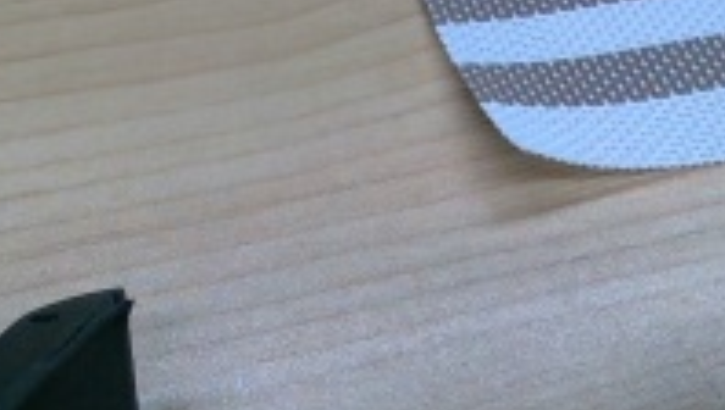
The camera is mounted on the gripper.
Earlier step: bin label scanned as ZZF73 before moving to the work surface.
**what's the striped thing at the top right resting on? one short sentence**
The striped woven piece is resting on the wood-grain surface.

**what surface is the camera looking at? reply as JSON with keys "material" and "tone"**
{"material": "wood grain", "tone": "light"}

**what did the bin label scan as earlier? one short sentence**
The bin label scanned as ZZF73.

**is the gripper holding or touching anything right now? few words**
nothing that can be seen

**Straight-line distance, the table seen at (x=140, y=129) to point (x=316, y=34)?**
3.5 cm or so.

